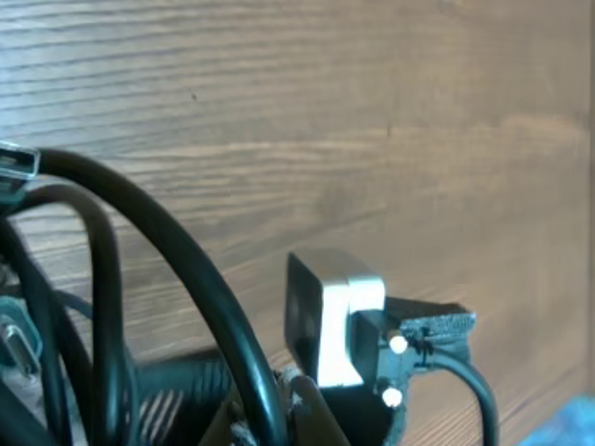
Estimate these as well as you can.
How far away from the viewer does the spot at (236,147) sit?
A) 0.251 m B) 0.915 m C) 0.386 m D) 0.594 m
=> C
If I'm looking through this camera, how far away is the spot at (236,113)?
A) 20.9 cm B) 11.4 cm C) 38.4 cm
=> C
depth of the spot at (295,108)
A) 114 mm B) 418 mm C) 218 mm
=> B
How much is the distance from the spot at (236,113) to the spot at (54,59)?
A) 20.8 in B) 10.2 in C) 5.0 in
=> C
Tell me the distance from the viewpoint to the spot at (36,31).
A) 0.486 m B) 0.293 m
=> B
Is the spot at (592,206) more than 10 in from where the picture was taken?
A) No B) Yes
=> B
